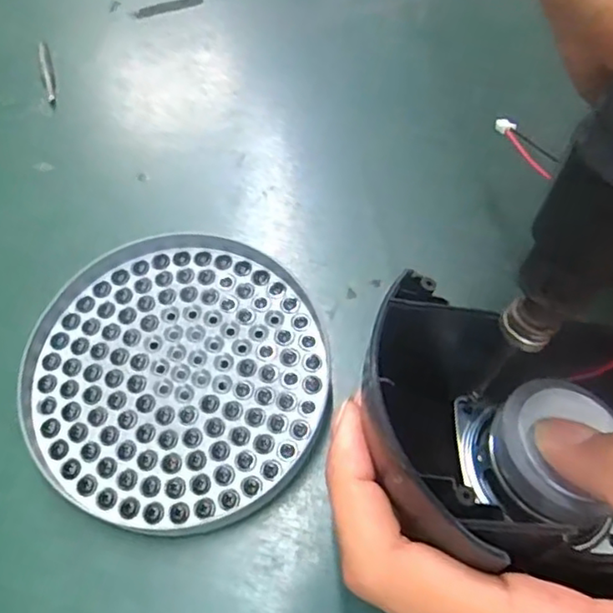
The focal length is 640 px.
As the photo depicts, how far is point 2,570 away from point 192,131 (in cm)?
20.8

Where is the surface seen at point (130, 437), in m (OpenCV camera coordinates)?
(-0.065, 0.048, 0.237)

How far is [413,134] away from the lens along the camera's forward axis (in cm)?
31.9

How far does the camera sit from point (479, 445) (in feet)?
0.684

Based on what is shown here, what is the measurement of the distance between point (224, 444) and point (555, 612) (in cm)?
12.4

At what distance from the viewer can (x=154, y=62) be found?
0.338 meters

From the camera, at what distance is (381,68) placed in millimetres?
336

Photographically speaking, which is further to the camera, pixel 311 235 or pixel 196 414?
pixel 311 235

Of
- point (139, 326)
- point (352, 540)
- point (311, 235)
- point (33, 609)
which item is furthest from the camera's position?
point (311, 235)

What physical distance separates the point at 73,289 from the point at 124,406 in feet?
0.183

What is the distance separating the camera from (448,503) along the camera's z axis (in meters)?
0.158

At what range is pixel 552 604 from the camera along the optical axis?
0.494 feet

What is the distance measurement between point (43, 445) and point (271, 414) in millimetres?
84

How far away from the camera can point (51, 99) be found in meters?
0.322

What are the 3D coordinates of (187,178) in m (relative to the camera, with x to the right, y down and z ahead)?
(-0.057, -0.062, 0.303)

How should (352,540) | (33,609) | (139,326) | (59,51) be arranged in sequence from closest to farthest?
(352,540) < (33,609) < (139,326) < (59,51)

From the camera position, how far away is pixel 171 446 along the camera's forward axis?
0.236 m

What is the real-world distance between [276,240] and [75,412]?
111mm

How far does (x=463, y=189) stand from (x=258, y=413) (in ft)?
0.486

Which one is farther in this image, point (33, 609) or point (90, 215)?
point (90, 215)

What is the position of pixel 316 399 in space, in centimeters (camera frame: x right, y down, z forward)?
(0.4, 3.5, 24.3)

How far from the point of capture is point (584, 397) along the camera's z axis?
8.06 inches

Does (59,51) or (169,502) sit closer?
(169,502)
